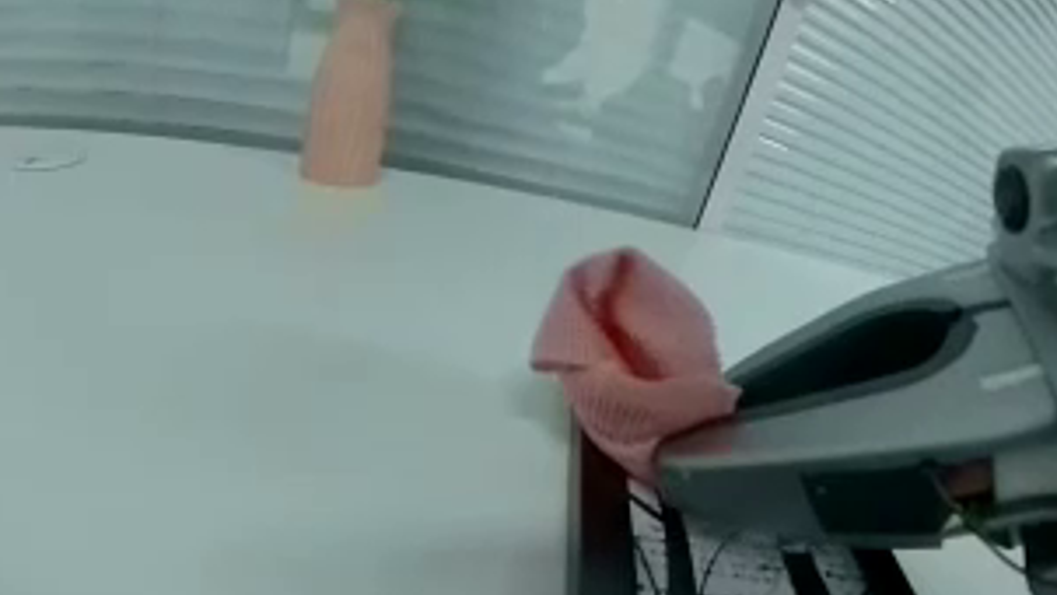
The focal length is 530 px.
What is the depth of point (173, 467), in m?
0.118
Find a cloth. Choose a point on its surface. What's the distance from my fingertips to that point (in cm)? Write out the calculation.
Where the fingertips would meet: pixel (633, 574), depth ~ 11.0 cm
Cloth: pixel (628, 341), depth ~ 14.7 cm
Forward = object depth - fingertip depth = 14.7 - 11.0 = 3.7 cm
Right of the fingertips ~ 0.1 cm
Down from the fingertips ~ -5.1 cm
Straight-line distance = sqrt(forward**2 + right**2 + down**2) = sqrt(3.7**2 + 0.1**2 + (-5.1)**2) = 6.3 cm
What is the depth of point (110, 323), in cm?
15.1
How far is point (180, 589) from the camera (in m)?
0.093
